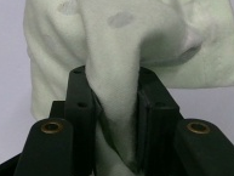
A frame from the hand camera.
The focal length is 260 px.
the surface at [159, 103] distance from lens - 8.3 centimeters.
depth to the green cloth at [149, 29] - 9.6 centimeters.
camera-to-surface at [95, 7] distance - 9.8 centimeters.
the surface at [131, 143] distance from lens - 9.3 centimeters.
